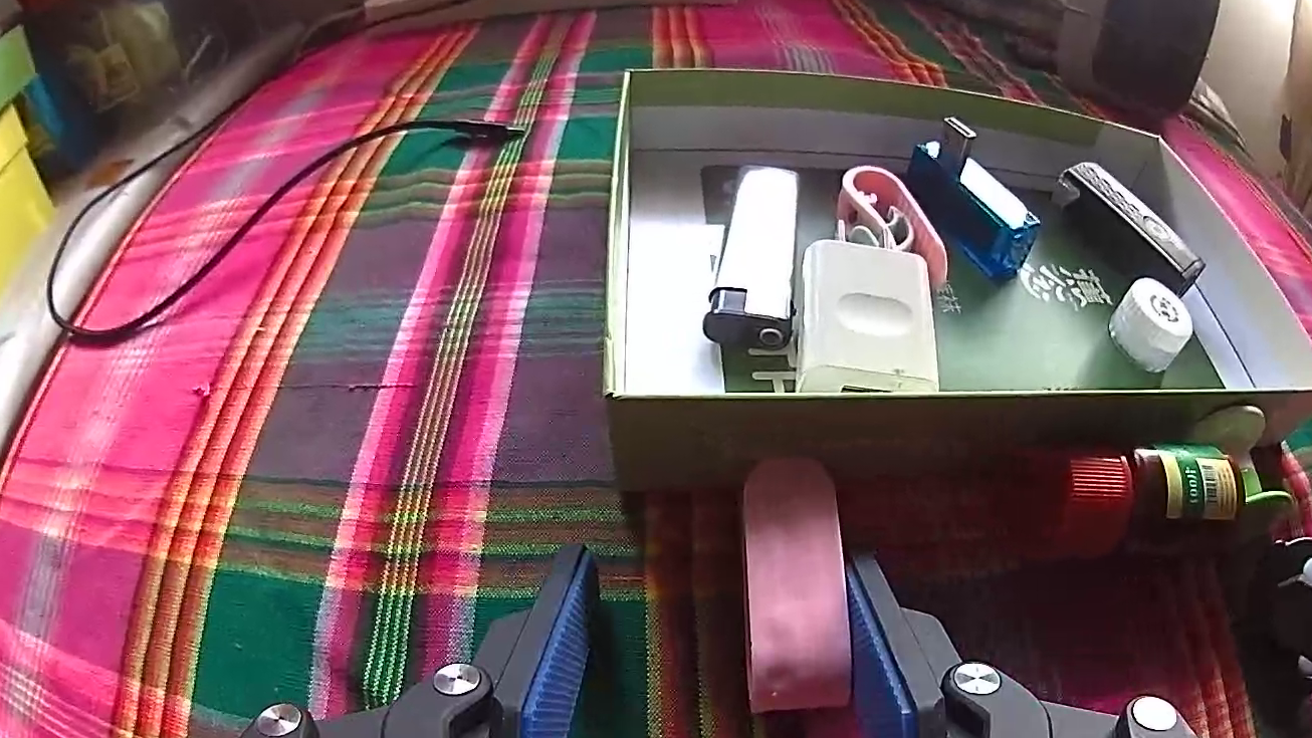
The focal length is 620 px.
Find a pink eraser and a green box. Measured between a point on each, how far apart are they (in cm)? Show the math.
Pink eraser: at (797, 592), depth ~ 10.6 cm
Green box: at (912, 422), depth ~ 11.9 cm
Offset in the image plane ~ 3.9 cm
Depth offset = 11.9 - 10.6 = 1.3 cm
Straight-line distance = sqrt(offset in the image plane**2 + depth offset**2) = sqrt(3.9**2 + 1.3**2) = 4.1 cm
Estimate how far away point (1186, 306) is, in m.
0.194
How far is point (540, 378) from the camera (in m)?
0.157
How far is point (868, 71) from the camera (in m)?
0.286
